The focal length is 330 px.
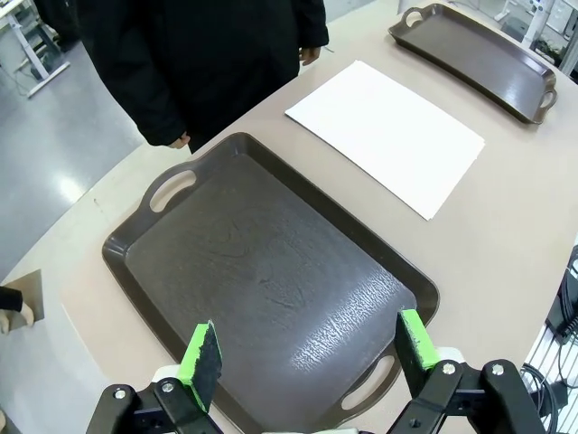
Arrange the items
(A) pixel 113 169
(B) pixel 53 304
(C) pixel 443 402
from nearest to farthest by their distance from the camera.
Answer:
1. (C) pixel 443 402
2. (B) pixel 53 304
3. (A) pixel 113 169

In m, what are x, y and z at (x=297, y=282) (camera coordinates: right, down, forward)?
(0.003, 0.059, 0.392)

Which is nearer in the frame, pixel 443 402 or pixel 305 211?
pixel 443 402

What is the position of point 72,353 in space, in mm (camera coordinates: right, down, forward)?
(-1052, 568, 1219)

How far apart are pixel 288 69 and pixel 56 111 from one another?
87.07 inches

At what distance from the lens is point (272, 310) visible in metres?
0.379

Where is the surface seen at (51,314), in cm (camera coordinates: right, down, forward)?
(-122.6, 40.5, 128.9)

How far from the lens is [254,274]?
39.8cm

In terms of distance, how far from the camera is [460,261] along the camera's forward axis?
1.322ft

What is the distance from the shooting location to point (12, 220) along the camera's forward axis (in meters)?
1.508

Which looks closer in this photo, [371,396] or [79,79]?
[371,396]

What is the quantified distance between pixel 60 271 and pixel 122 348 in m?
1.409

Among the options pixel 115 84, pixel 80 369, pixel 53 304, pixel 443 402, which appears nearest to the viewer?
pixel 443 402

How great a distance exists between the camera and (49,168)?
5.399 feet

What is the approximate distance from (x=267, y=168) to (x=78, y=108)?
2207mm

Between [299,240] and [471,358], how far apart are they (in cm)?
27.1

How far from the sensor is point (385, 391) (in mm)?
327

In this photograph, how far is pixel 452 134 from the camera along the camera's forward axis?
49.4 cm

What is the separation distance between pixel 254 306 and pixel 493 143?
1.578 ft

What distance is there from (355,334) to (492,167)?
0.359 metres

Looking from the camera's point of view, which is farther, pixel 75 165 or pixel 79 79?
pixel 79 79

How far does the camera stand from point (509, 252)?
0.405 meters

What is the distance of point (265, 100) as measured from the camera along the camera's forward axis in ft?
1.731
